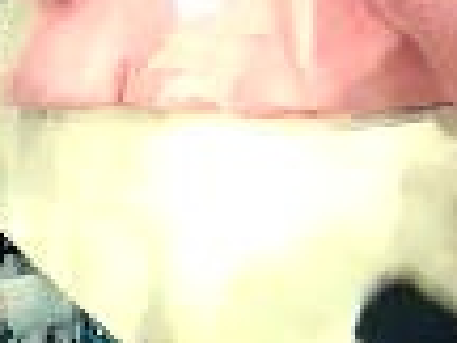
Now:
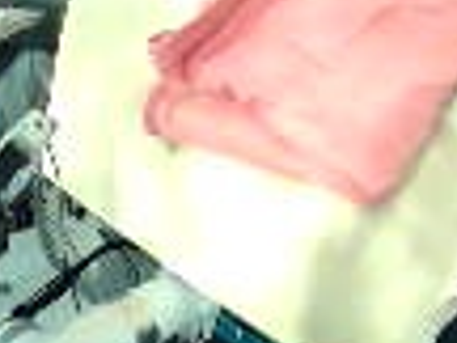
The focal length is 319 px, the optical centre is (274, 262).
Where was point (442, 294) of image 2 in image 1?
[214, 236]
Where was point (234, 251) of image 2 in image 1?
[66, 236]
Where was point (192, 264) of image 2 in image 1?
[46, 258]
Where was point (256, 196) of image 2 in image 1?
[72, 177]
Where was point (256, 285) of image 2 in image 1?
[81, 268]
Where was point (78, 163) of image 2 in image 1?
out of view
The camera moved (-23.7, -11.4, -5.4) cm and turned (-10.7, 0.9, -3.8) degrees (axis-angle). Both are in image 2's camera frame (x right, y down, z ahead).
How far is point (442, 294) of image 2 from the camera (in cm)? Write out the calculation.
Match in image 1: (214, 236)
Lens distortion: too large to triangulate
Estimated depth ~ 32.4 cm
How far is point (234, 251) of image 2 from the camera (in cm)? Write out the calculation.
Match in image 1: (66, 236)
Lens distortion: too large to triangulate
Estimated depth ~ 43.0 cm
